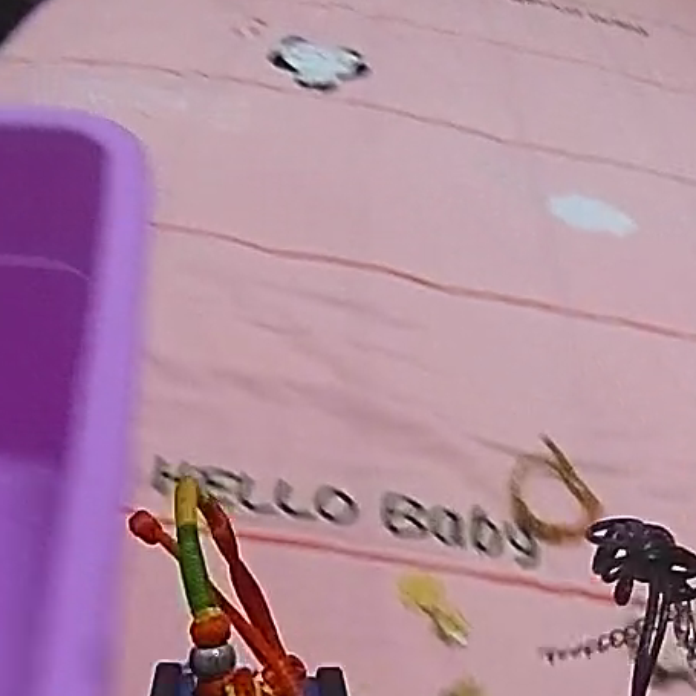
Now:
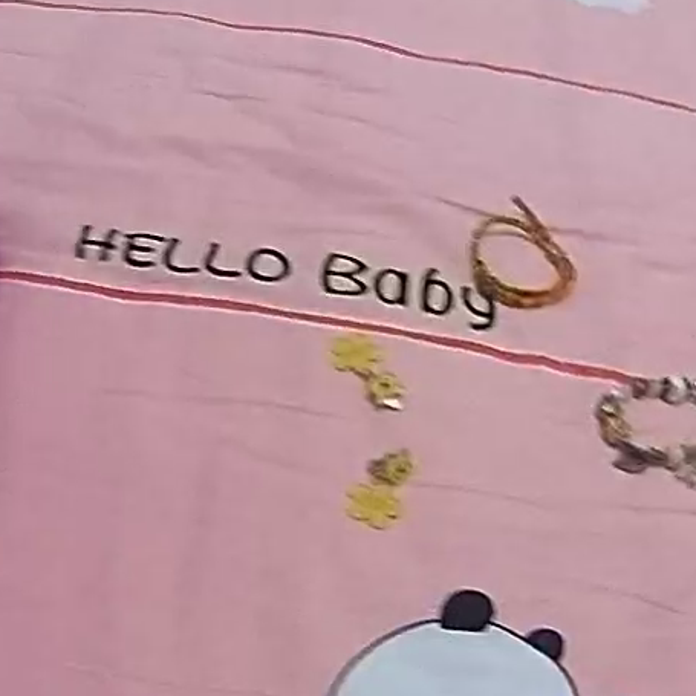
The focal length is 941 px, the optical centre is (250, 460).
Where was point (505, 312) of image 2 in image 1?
[544, 548]
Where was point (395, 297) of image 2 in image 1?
[450, 536]
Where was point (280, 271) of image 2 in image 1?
[347, 511]
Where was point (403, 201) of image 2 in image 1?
[444, 440]
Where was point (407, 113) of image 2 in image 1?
[438, 349]
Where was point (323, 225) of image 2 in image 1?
[378, 465]
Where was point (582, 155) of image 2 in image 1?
[592, 388]
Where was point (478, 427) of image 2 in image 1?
[529, 656]
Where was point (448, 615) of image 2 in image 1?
out of view
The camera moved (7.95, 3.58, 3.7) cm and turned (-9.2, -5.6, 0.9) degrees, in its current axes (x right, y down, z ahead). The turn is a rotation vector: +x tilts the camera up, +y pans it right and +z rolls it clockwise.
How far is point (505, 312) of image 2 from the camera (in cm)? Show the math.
Match in image 1: (544, 548)
Lens distortion: too large to triangulate
Depth ≈ 41.8 cm
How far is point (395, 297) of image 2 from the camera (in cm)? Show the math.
Match in image 1: (450, 536)
Lens distortion: small
Without the rotation = (450, 536) rotated by (9.2, 5.6, -0.9) degrees = (549, 380)
Shift in x = 549 − 395 = 154 px
Pixels from centre = 549 − 250 = 299 px
Depth = (focal length × move right − pixels from centre × move ahead) ÷ shift = (941 × 7.95 − 299 × 3.7) ÷ 154 = (7480.95 − 1106.3) ÷ 154 = 6374.65 ÷ 154 = 41.4 cm
